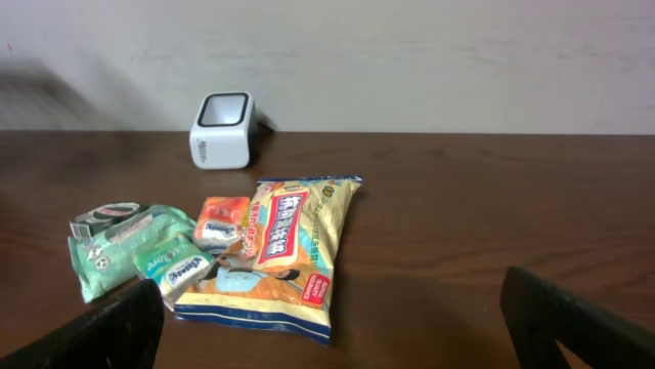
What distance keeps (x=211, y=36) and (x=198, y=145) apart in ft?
0.646

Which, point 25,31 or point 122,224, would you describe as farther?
point 25,31

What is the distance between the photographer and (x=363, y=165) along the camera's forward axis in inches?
20.00

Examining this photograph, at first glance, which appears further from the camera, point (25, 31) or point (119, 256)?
point (25, 31)

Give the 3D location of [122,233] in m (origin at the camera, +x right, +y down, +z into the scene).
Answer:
(-0.203, 0.050, 0.331)

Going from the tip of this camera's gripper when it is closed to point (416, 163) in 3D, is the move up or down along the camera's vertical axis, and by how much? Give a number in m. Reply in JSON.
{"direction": "up", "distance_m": 0.065}

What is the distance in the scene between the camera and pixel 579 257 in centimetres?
32.7

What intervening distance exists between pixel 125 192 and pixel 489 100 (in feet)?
1.939

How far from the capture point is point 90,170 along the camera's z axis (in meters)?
0.536

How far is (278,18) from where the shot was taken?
0.524 m

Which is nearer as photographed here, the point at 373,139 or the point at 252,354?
the point at 252,354

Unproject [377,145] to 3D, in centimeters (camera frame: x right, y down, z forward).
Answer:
(9.0, -6.5, 56.7)

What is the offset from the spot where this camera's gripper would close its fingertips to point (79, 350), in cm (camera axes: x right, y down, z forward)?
(-4.7, -0.3, -3.2)

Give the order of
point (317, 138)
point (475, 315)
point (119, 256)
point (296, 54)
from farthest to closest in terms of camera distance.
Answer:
point (317, 138), point (296, 54), point (119, 256), point (475, 315)

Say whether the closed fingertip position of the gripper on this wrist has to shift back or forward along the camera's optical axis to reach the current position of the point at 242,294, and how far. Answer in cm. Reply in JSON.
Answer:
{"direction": "forward", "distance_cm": 17.5}

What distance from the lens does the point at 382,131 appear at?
0.610 m

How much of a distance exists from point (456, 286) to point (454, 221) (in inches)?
3.90

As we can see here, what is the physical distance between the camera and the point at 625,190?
42.4cm

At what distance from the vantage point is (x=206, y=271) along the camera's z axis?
294 millimetres

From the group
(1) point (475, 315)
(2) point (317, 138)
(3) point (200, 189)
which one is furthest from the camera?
(2) point (317, 138)

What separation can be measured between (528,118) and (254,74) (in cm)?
48.1

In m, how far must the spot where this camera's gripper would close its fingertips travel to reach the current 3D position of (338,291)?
0.221

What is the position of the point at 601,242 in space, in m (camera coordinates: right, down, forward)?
(0.289, 0.062, 0.344)

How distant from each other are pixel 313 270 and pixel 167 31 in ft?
1.636

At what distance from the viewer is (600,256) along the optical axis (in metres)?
0.327

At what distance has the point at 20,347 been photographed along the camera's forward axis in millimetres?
271

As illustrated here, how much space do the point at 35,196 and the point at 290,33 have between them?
17.71 inches
